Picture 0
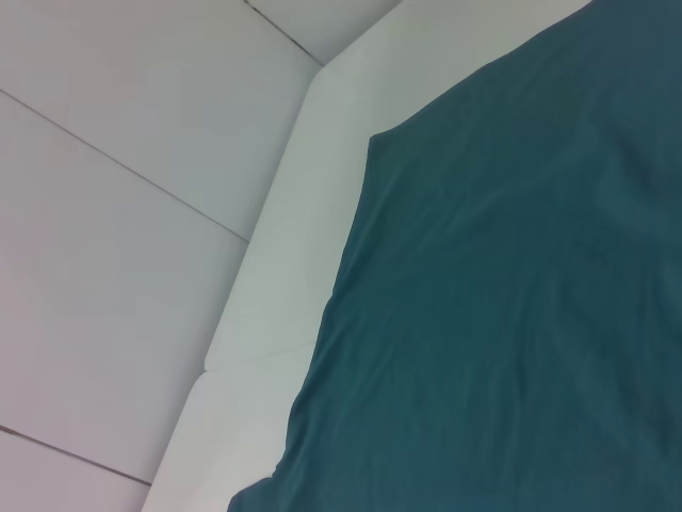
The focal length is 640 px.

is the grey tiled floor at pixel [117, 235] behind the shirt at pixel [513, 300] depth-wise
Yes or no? Yes.
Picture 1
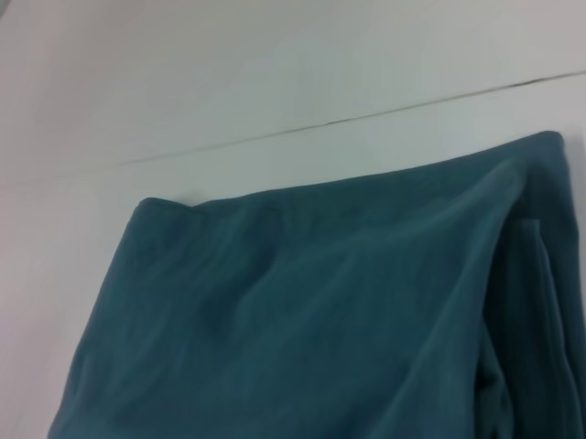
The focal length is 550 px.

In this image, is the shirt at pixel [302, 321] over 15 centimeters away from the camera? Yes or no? Yes.
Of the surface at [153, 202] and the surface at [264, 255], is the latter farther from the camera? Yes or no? No.
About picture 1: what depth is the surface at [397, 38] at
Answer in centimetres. About 36 centimeters.
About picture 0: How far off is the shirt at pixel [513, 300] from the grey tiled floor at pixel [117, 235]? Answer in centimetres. About 62 centimeters.
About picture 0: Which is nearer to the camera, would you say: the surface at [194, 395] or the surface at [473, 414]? The surface at [473, 414].
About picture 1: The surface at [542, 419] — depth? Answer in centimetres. About 21 centimeters.
